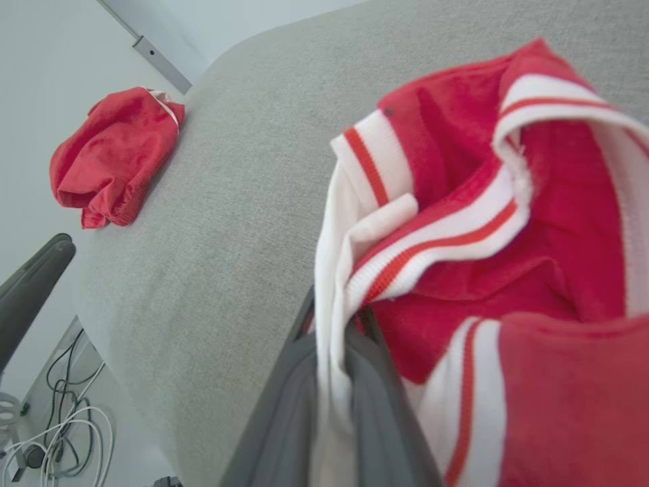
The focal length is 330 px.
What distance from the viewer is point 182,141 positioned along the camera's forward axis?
1.282 ft

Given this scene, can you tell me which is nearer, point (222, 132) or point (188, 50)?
point (222, 132)

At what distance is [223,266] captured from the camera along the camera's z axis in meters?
0.24

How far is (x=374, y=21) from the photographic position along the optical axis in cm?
29.5

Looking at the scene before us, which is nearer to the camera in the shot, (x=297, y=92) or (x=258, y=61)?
(x=297, y=92)

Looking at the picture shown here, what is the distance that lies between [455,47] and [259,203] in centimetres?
17.1

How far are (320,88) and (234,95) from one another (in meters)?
0.14

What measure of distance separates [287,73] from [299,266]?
0.737 feet

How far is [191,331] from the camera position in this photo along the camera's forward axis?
23.9cm

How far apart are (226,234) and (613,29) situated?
267 mm

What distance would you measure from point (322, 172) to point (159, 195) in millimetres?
222

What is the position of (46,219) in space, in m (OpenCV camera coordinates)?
(-0.646, -0.056, 0.780)

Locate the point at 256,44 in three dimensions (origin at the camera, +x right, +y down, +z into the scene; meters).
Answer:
(-0.089, -0.259, 0.434)

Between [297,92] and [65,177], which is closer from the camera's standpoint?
[297,92]

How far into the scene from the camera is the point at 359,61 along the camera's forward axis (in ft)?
0.88

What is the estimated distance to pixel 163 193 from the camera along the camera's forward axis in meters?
0.36

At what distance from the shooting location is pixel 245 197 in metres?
0.26

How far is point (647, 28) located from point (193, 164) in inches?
13.99

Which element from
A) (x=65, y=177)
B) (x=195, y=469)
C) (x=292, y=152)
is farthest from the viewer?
(x=65, y=177)

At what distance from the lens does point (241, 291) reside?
0.22m

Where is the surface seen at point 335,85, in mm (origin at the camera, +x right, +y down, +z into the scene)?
(8, -127, 267)

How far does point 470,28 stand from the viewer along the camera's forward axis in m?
0.22

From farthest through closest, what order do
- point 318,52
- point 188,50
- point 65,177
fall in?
point 188,50, point 65,177, point 318,52
